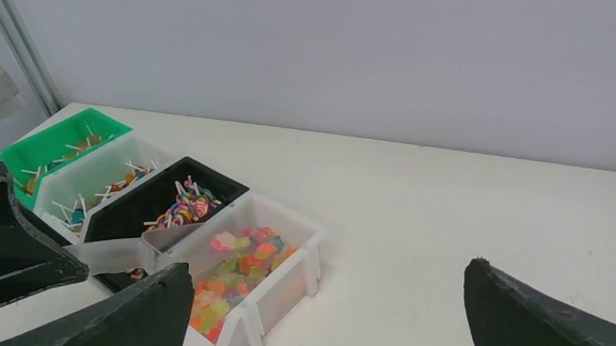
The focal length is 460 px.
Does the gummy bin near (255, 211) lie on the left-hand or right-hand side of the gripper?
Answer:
left
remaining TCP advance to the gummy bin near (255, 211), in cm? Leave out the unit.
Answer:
26.8
